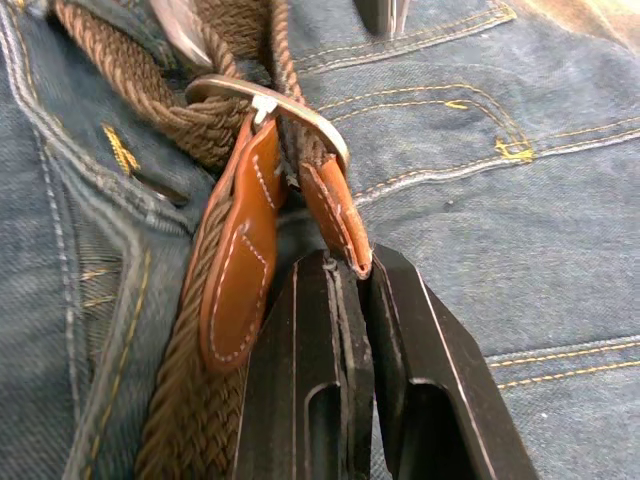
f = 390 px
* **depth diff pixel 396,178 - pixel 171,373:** 0.060 m
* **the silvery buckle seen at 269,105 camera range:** 0.095 m
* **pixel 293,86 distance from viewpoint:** 0.107 m
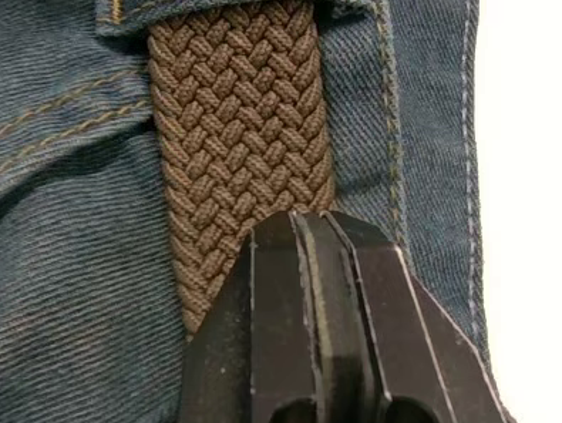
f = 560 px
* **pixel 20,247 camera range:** 0.086 m
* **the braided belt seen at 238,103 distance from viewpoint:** 0.099 m
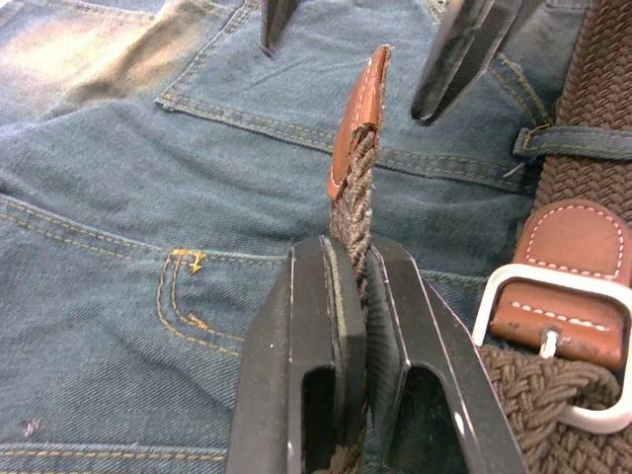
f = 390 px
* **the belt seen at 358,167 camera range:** 0.087 m
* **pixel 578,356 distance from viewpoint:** 0.096 m
